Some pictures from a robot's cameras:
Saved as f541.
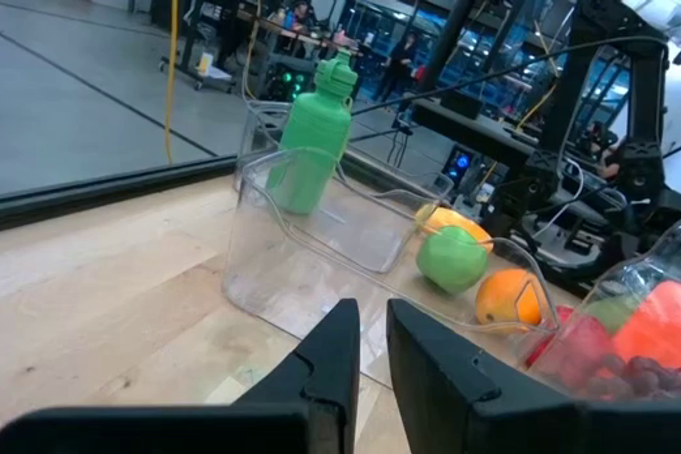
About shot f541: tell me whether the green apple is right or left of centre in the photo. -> right
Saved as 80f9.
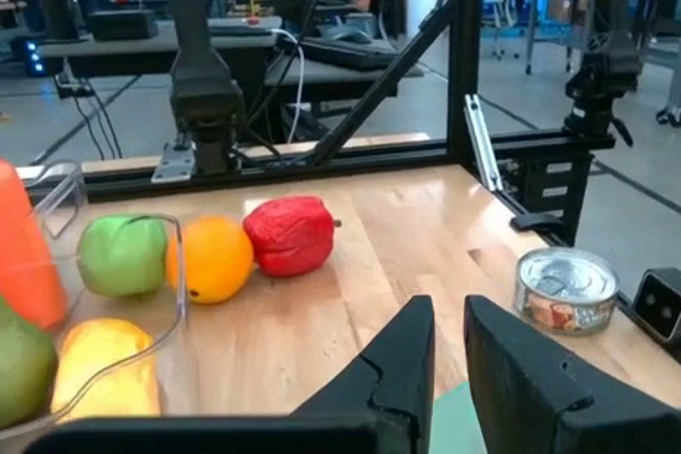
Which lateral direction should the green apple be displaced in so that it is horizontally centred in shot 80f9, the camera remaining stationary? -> right
